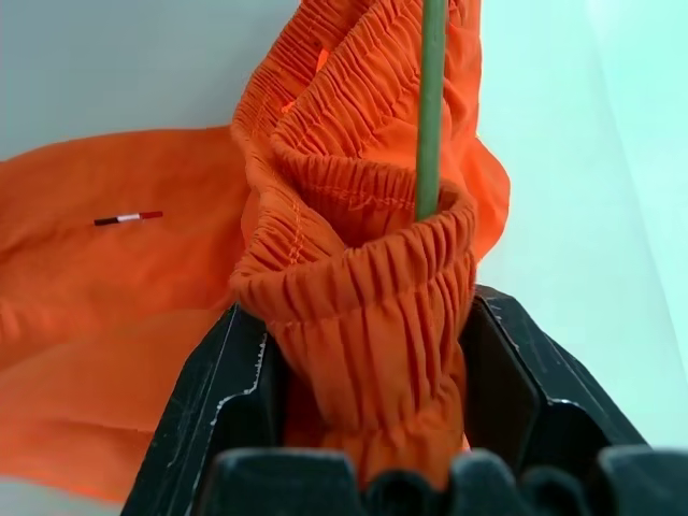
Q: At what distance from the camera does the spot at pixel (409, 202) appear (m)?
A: 0.076 m
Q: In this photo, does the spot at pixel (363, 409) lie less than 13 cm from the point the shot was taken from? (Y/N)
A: Y
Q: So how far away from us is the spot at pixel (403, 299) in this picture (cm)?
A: 6.0 cm
